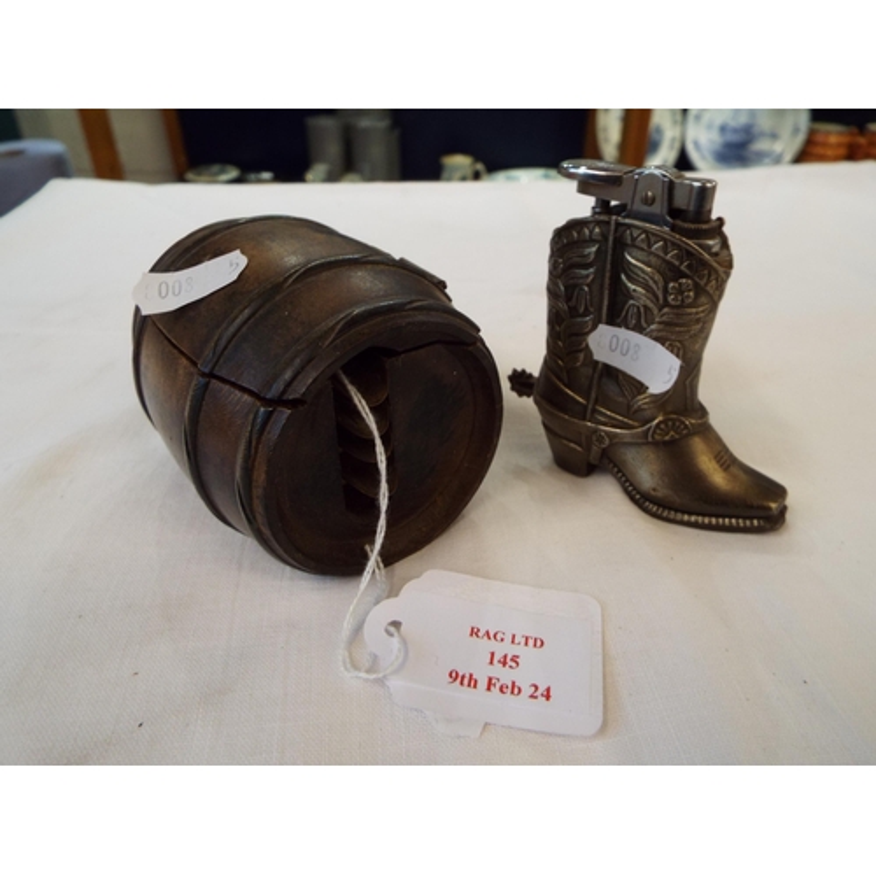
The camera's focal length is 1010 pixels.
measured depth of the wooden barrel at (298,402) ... 202 mm
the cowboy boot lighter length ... 87 mm
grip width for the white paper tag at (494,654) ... 34 mm
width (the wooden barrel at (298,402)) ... 84 mm
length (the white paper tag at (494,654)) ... 53 mm
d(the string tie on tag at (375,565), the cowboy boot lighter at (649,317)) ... 85 mm
